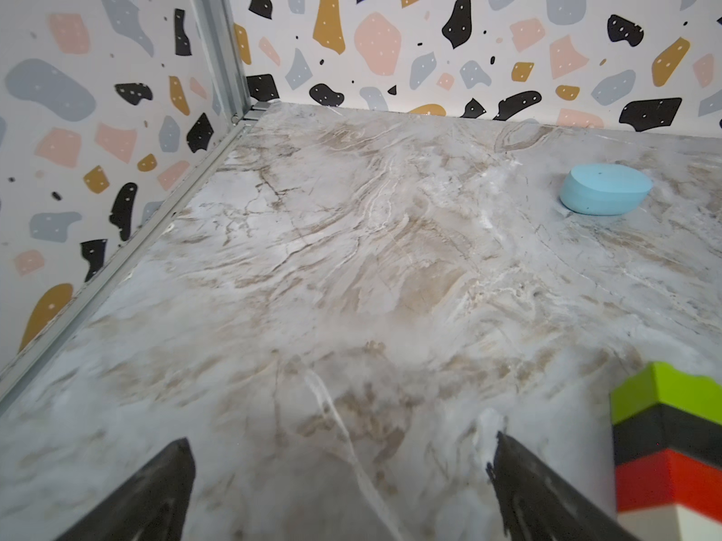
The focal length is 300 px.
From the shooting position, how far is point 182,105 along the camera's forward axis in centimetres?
35.3

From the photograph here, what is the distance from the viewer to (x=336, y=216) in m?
0.269

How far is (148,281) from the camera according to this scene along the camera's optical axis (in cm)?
21.6

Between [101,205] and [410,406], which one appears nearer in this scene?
[410,406]

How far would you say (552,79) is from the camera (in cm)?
37.6

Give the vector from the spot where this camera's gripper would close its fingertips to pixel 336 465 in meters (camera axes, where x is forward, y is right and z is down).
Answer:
(0.052, -0.006, 0.036)

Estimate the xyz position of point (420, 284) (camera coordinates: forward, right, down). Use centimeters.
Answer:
(22.2, 4.2, 1.0)

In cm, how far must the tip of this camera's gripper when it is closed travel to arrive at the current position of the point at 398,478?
6.8

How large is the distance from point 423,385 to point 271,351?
92mm

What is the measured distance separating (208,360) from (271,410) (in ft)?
0.168

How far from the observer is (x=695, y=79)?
358 mm

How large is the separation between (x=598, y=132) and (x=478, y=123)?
13.7 cm

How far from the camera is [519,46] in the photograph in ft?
1.185

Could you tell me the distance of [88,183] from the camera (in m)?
0.257

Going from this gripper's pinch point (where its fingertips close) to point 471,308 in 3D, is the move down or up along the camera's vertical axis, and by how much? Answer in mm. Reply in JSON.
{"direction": "up", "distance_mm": 29}

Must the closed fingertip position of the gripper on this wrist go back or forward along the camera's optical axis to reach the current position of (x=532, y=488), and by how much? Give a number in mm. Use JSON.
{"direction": "back", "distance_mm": 18}

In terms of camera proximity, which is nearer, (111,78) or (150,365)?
(150,365)

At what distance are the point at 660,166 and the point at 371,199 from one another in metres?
0.307

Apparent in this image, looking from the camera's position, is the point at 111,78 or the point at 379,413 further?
the point at 111,78

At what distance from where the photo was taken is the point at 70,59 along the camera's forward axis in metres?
0.232

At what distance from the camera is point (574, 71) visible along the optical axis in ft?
1.210

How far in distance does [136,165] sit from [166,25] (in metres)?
0.144

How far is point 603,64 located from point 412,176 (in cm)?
25.4

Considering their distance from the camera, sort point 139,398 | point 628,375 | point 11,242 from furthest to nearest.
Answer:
point 11,242, point 628,375, point 139,398

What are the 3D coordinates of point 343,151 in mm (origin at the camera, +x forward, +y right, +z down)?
(344, -21, -124)

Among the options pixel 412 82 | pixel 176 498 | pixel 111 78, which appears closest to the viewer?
pixel 176 498

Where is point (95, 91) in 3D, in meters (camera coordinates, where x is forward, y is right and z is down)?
(0.253, -0.230, -0.145)
